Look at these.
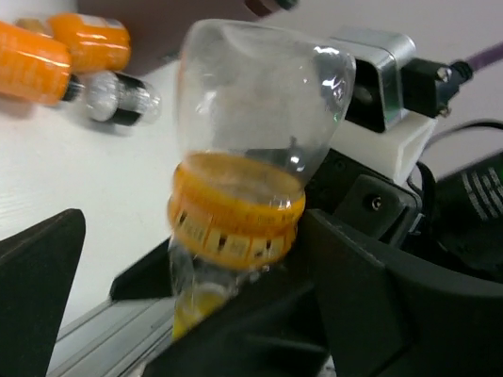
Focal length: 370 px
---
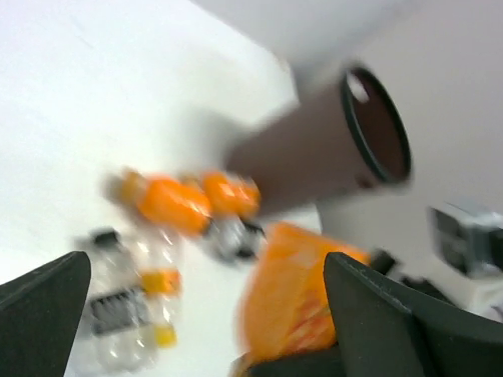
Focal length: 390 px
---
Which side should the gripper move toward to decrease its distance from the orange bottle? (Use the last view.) left
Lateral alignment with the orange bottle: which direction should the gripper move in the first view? left
